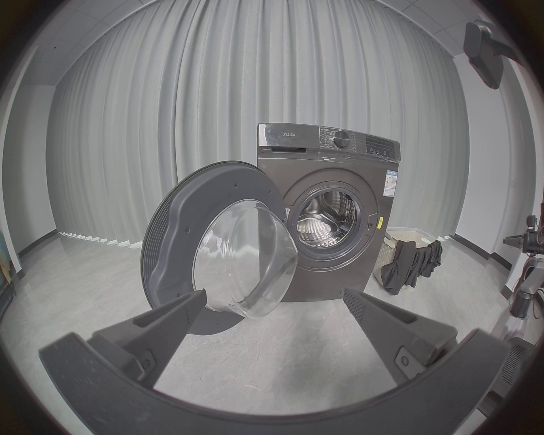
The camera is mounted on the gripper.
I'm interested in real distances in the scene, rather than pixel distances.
line length the spot at pixel x=241, y=110 to the spot at pixel x=373, y=281 = 1498 millimetres
depth of the spot at pixel x=345, y=188 = 527 millimetres
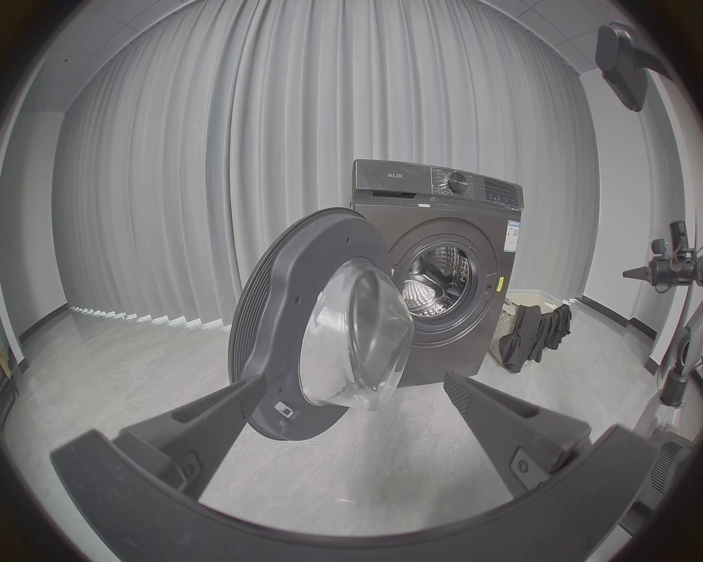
line length the spot at pixel x=436, y=236 to the spot at pixel x=247, y=251 = 974 millimetres
depth of the spot at pixel x=247, y=251 = 1007 millimetres
